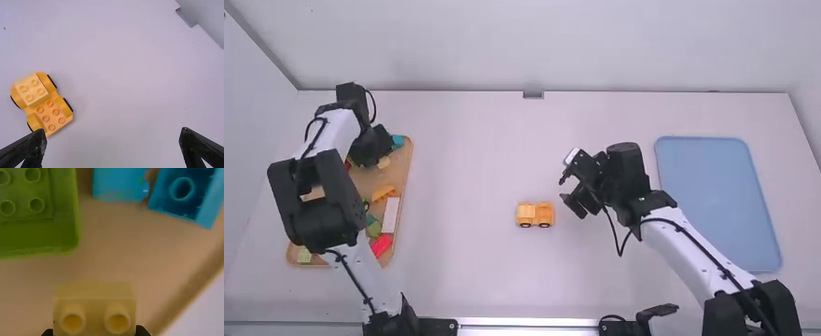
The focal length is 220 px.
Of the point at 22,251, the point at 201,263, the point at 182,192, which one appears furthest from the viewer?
the point at 201,263

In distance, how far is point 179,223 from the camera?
0.503ft

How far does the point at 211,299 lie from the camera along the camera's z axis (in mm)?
169

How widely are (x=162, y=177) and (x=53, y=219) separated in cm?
7.1

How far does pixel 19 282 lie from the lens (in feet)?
0.497

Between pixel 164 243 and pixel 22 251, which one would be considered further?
pixel 164 243

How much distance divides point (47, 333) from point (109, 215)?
89mm

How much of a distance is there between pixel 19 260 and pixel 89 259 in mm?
49

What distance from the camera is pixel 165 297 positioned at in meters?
0.163

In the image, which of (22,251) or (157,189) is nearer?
(22,251)

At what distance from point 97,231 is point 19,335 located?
9.8 cm

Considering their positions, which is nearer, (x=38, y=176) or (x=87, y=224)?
(x=38, y=176)

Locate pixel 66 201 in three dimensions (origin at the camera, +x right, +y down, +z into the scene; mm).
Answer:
(-25, -28, 121)

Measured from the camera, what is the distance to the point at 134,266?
0.156 m

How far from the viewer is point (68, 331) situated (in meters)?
0.084

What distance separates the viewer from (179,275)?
0.525 feet

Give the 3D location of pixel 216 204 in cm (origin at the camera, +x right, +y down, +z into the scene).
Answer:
(6.0, -2.7, 13.3)

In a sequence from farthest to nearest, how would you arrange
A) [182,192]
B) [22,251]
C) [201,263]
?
[201,263] > [182,192] > [22,251]

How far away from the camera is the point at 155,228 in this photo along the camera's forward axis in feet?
0.500

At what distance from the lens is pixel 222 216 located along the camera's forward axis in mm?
155

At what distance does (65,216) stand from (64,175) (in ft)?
0.073

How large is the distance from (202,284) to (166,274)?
28 millimetres

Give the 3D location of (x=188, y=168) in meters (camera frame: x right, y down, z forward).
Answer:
(0.045, -0.049, 0.136)
